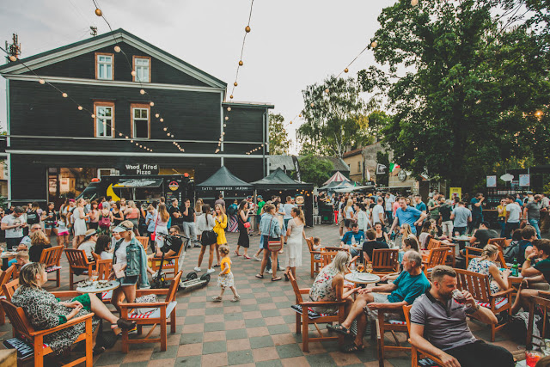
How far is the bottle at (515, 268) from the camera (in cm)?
466.8
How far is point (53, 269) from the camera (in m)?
5.828
